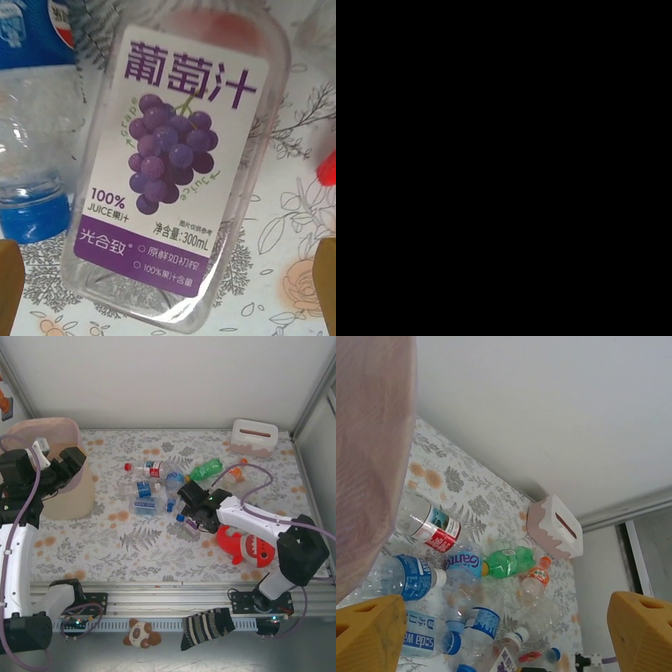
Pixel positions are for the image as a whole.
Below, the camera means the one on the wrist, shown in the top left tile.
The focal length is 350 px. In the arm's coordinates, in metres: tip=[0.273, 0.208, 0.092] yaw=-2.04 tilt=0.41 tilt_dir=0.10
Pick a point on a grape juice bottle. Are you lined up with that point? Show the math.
Grape juice bottle: at (179, 158)
Where the gripper would land: (191, 212)
Gap right in the image ≈ -0.005 m
Gap up in the image ≈ 0.020 m
Image right, in the arm's axes = (cos(yaw), sin(yaw)) = (cos(-2.04), sin(-2.04)) = (-0.452, -0.892)
Image up, in the arm's axes = (-sin(yaw), cos(yaw)) = (0.892, -0.452)
Move = gap right × image right + gap up × image up = -0.005 × (-0.452, -0.892) + 0.020 × (0.892, -0.452) = (0.020, -0.005) m
New position = tip + move = (0.273, 0.208) + (0.020, -0.005) = (0.293, 0.203) m
Length of the move = √(0.020² + (-0.005)²) = 0.021 m
Lined up (within 0.02 m)? 0.021 ≥ 0.02, so no
